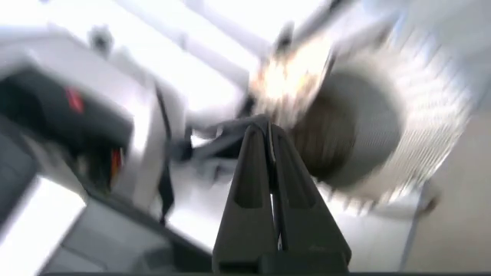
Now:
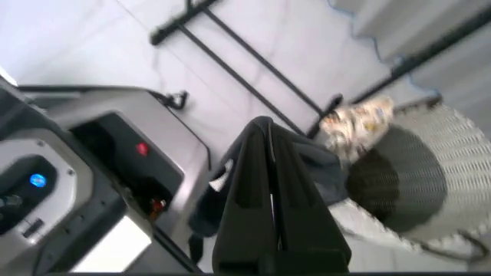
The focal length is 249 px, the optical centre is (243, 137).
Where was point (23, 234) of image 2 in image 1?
out of view
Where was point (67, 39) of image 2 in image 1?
out of view
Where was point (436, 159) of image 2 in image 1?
[388, 101]
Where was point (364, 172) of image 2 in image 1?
[319, 120]
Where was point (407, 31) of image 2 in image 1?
out of view
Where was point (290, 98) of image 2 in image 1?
[232, 47]
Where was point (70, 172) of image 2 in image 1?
out of view
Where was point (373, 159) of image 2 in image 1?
[326, 106]
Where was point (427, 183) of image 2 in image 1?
[380, 126]
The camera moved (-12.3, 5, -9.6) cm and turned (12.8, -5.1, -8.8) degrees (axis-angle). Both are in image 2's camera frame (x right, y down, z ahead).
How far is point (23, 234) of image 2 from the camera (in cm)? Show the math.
Same point in image 1: out of view, so can't triangulate
Depth by eye ≈ 32.8 cm
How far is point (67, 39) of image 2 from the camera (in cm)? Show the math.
Same point in image 1: out of view, so can't triangulate
Depth by eye ≈ 91.7 cm
